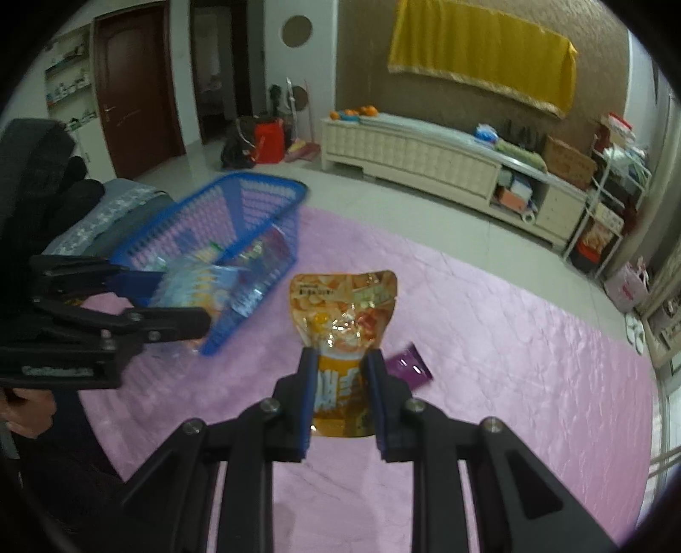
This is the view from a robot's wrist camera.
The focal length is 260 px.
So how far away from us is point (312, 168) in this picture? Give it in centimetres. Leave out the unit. 172.2
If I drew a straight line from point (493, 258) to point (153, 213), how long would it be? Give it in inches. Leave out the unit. 56.1
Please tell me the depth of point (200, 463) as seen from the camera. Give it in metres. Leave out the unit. 0.054
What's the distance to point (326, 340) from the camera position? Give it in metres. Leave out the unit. 0.126
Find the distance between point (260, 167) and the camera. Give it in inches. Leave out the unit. 69.4
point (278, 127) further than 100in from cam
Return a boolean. false
